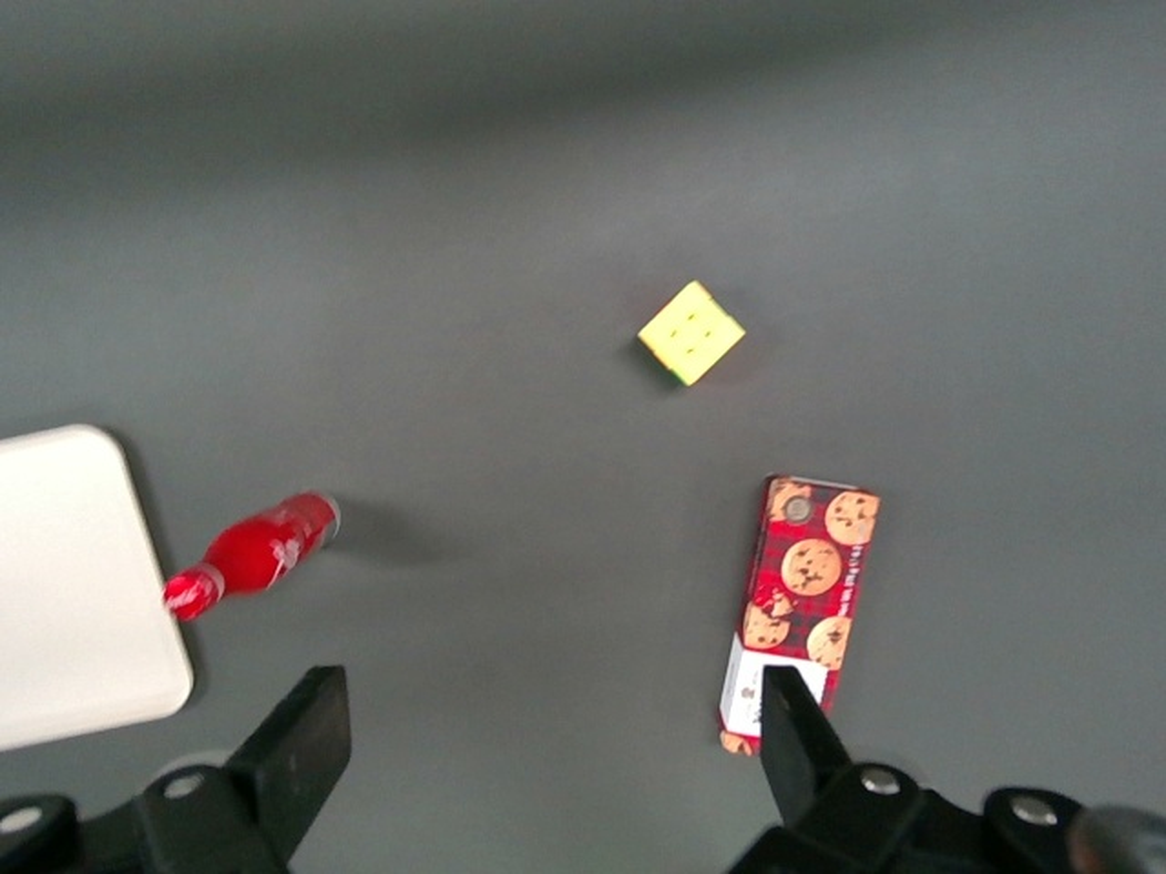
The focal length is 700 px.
Depth estimate for the cube at (689, 332), please. (Unit: centimetres)
53.1 centimetres
Between the bottle at (261, 547) and the cookie box at (815, 532), how far is it? (Unit: centimetres)
42.0 centimetres
Width of the cube at (689, 332) please. (Unit: centimetres)
6.0 centimetres
Find the depth of the cookie box at (815, 532). (Unit: centimetres)
56.7 centimetres
